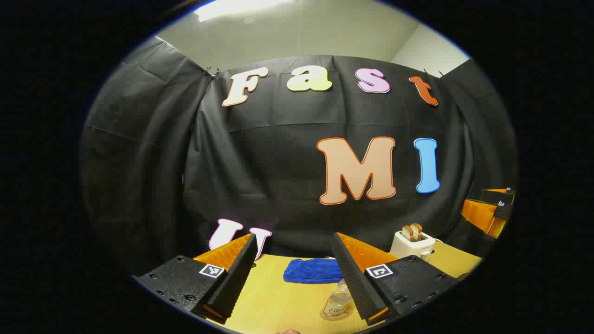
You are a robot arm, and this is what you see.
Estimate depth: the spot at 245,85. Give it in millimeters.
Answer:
730 millimeters.
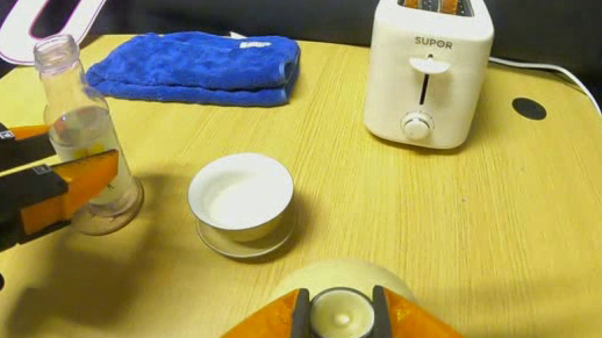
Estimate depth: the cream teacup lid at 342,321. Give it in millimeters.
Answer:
134 millimeters.
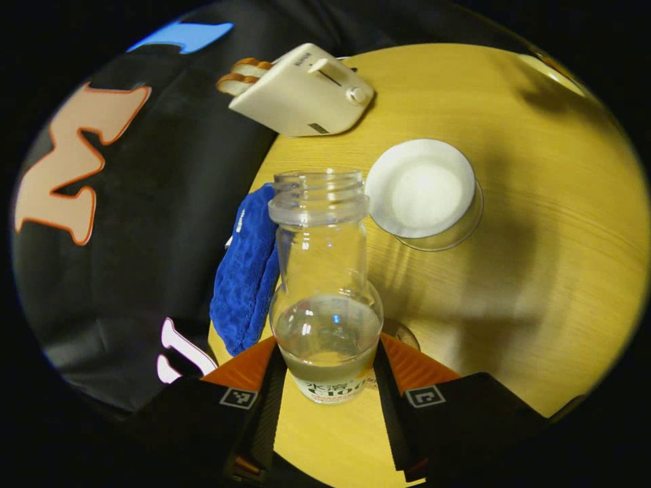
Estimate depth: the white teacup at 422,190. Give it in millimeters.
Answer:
148 millimeters.
